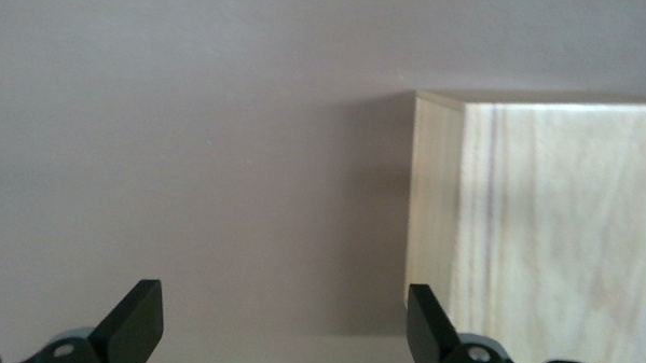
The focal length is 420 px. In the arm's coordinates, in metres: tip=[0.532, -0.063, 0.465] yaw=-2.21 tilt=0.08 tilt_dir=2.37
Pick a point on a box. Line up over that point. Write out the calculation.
Box: at (546, 233)
Spot straight below the gripper: (308, 139)
Error right in the picture ≈ 0.251 m
Error up in the picture ≈ -0.073 m
Picture right, in the arm's axes = (cos(yaw), sin(yaw)) = (cos(-2.21), sin(-2.21)) = (-0.597, -0.803)
Picture up, in the arm's axes = (-sin(yaw), cos(yaw)) = (0.803, -0.597)
Move = error right × picture right + error up × picture up = 0.251 × (-0.597, -0.803) + (-0.073) × (0.803, -0.597) = (-0.208, -0.158) m
Target = tip + move = (0.532, -0.063) + (-0.208, -0.158) = (0.324, -0.221) m
Length of the move = √((-0.208)² + (-0.158)²) = 0.261 m
Lined up already (within 0.02 m)? 0.261 ≥ 0.02, so no
